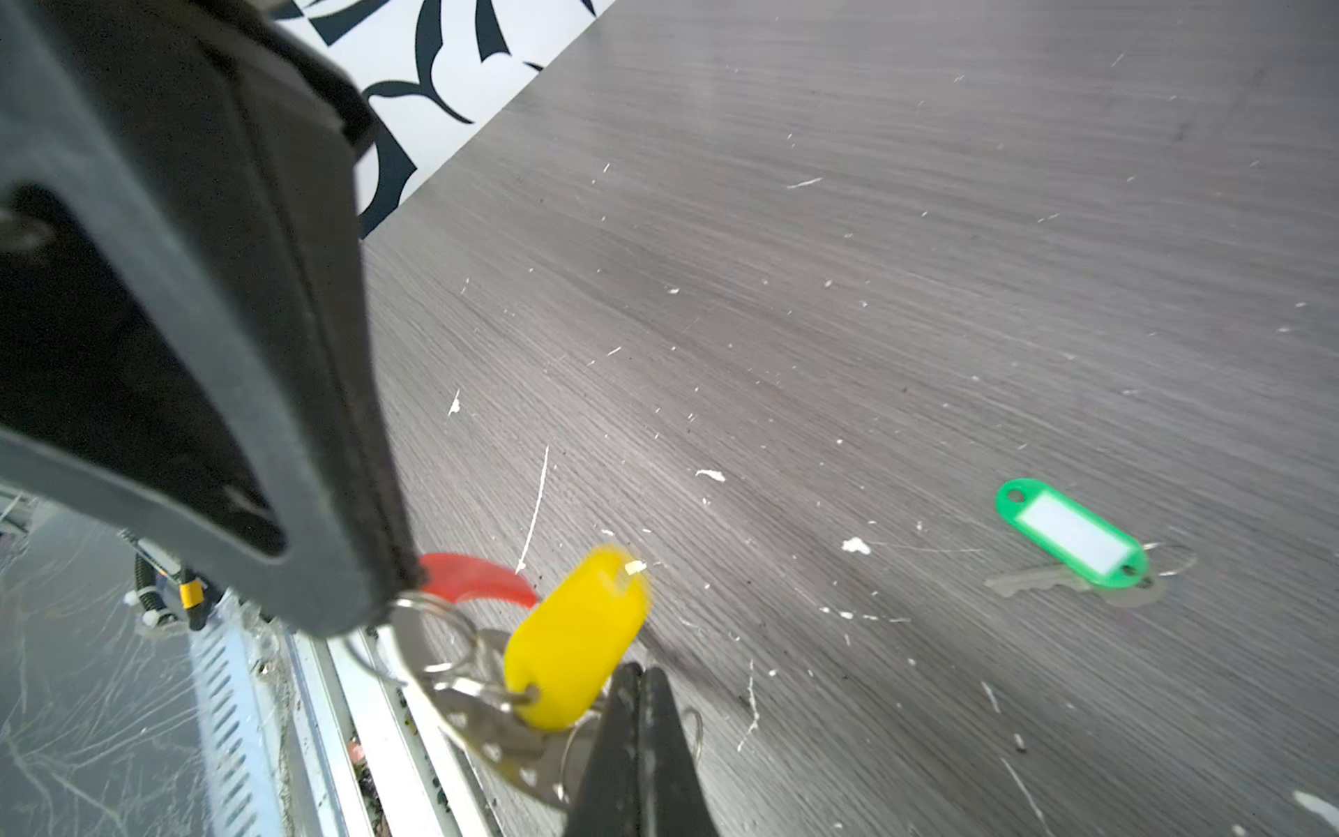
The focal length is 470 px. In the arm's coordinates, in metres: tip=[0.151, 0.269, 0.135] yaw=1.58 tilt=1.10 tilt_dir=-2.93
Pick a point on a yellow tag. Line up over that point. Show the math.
Yellow tag: at (565, 649)
Where the gripper would land: (750, 722)
Error right in the image ≈ -0.018 m
Error up in the image ≈ 0.009 m
Image right, in the arm's axes = (cos(yaw), sin(yaw)) = (cos(1.58), sin(1.58)) = (-0.009, 1.000)
Image up, in the arm's axes = (-sin(yaw), cos(yaw)) = (-1.000, -0.009)
Move = error right × image right + error up × image up = -0.018 × (-0.009, 1.000) + 0.009 × (-1.000, -0.009) = (-0.009, -0.018) m
Goal = tip + move = (0.151, 0.269) + (-0.009, -0.018) = (0.142, 0.251) m
Distance to move = √((-0.009)² + (-0.018)²) = 0.02012 m
Lined up to begin with (within 0.02 m)? 0.02012 ≥ 0.02, so no
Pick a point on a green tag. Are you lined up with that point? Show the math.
Green tag: at (1109, 559)
Where the gripper would land: (750, 722)
Error right in the image ≈ 0.139 m
Error up in the image ≈ 0.045 m
Image right, in the arm's axes = (cos(yaw), sin(yaw)) = (cos(1.58), sin(1.58)) = (-0.009, 1.000)
Image up, in the arm's axes = (-sin(yaw), cos(yaw)) = (-1.000, -0.009)
Move = error right × image right + error up × image up = 0.139 × (-0.009, 1.000) + 0.045 × (-1.000, -0.009) = (-0.046, 0.139) m
Goal = tip + move = (0.151, 0.269) + (-0.046, 0.139) = (0.105, 0.408) m
Distance to move = √((-0.046)² + 0.139²) = 0.146 m
Lined up (within 0.02 m)? 0.146 ≥ 0.02, so no
